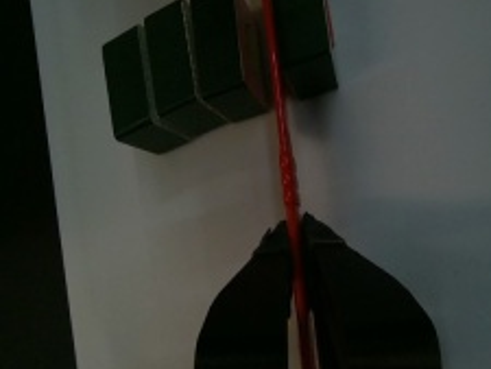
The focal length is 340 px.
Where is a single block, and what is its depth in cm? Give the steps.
Position in the image: (304, 22)
Endpoints: (275, 25), (327, 17)
Apparent span = sqrt((327 - 275)^2 + (25 - 17)^2) = 53 px
Actual span: about 2.1 cm
Depth = focal length * actual span / apparent span = 340 * 2.1 / 53 = 13.5 cm
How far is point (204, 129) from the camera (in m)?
0.177
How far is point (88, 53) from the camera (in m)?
0.204
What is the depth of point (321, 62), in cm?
14.1
